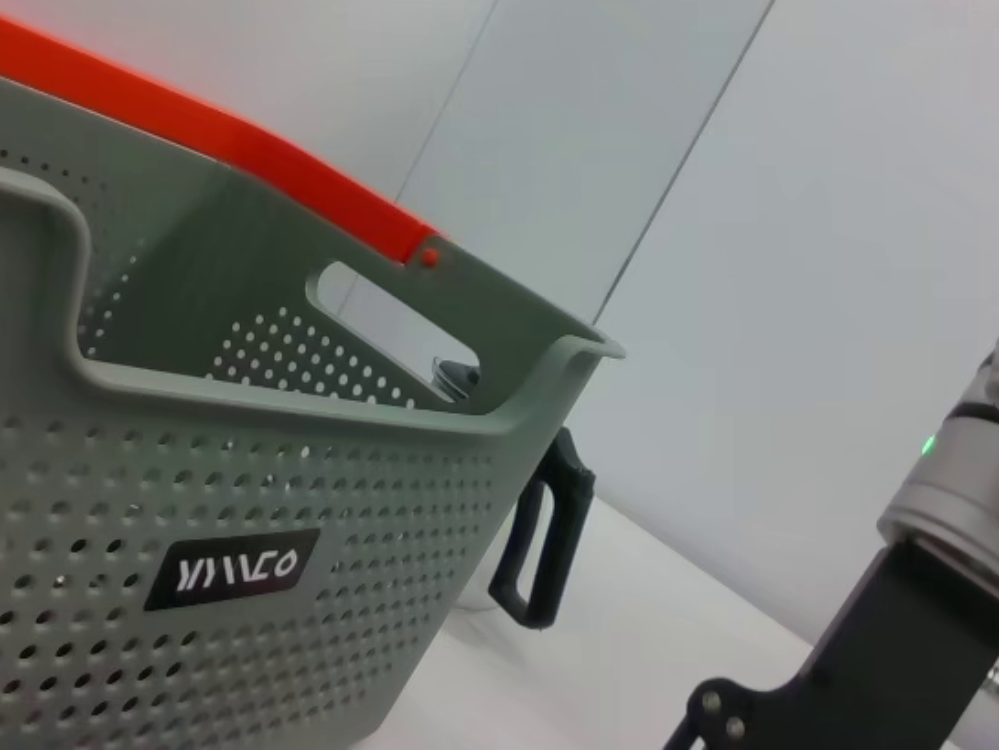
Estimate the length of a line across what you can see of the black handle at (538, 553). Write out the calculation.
Real size ≈ 9.6 cm
Endpoints: (516, 620), (574, 448)
Size in the image = √((574 − 516)² + (620 − 448)²) = 182 px
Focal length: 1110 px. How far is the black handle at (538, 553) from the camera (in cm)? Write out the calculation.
Distance from the camera = focal length × real size ÷ size in the image = 1110 × 9.6 ÷ 182 = 58.5 cm
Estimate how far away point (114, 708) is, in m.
0.300
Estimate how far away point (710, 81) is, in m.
0.945
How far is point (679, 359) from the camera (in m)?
0.976
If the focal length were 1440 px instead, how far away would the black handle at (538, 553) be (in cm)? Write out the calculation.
Distance from the camera = focal length × real size ÷ size in the image = 1440 × 9.6 ÷ 182 = 76.0 cm
